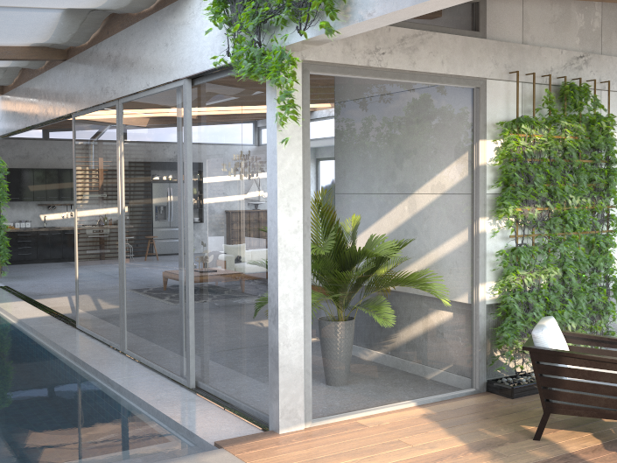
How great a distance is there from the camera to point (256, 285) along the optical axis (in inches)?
234

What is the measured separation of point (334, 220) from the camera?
18.9 feet

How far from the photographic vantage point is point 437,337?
6343 millimetres

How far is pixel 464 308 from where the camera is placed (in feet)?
21.3

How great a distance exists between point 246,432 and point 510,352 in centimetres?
232

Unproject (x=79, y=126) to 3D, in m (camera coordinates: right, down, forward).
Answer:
(-2.83, -1.30, 9.62)

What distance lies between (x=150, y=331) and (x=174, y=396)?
1.18m

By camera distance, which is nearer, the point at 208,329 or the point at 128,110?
the point at 208,329

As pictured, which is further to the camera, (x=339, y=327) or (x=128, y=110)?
(x=128, y=110)

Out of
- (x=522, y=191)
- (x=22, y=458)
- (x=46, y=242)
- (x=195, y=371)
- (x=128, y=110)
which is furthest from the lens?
(x=46, y=242)

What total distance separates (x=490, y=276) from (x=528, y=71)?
1.81m

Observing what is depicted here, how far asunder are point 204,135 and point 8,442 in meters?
2.86

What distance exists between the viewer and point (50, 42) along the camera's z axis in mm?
9248

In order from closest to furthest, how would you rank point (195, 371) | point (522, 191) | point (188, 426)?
1. point (188, 426)
2. point (522, 191)
3. point (195, 371)

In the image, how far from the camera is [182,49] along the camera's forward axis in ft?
22.2

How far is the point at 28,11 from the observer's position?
8070 millimetres

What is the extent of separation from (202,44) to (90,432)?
10.5 ft

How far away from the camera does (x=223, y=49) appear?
6.07 meters

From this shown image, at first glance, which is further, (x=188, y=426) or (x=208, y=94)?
(x=208, y=94)

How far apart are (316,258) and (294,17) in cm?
174

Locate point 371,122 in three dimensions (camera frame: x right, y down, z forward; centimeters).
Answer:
(48, -83, 590)

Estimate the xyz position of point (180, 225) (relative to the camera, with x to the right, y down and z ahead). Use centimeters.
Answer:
(-114, -6, 697)

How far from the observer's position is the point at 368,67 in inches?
229
